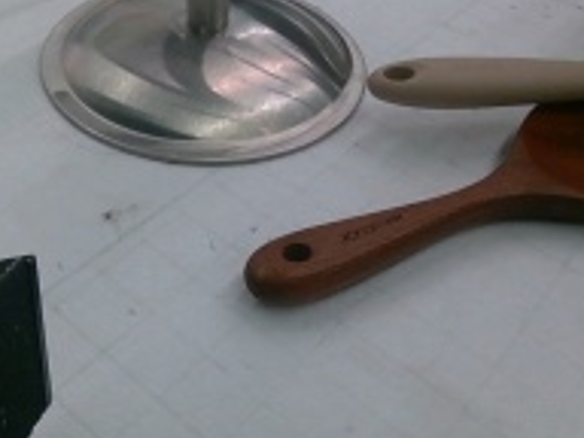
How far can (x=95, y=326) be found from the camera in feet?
0.67

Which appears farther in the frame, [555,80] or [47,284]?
[555,80]

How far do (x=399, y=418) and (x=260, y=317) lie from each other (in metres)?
0.05

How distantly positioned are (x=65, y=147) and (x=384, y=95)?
0.430 ft

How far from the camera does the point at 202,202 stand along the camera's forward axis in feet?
0.81

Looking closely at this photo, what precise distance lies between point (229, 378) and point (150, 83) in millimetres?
148

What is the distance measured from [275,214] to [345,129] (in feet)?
0.20

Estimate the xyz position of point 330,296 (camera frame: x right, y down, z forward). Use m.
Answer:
(0.013, 0.026, 0.223)

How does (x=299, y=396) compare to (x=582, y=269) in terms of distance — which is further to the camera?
(x=582, y=269)

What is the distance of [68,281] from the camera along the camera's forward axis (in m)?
0.22

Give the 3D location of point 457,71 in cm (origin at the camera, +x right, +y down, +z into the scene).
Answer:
(6.8, -6.0, 27.6)

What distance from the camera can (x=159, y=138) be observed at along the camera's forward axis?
0.27 metres

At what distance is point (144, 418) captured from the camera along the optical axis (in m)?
0.18

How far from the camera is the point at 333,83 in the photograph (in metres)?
0.30

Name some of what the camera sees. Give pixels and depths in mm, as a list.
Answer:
- handle (512, 80): 278 mm

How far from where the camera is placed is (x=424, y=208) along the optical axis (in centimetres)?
23.7

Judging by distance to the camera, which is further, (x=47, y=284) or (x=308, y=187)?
(x=308, y=187)

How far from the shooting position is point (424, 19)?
0.36 m
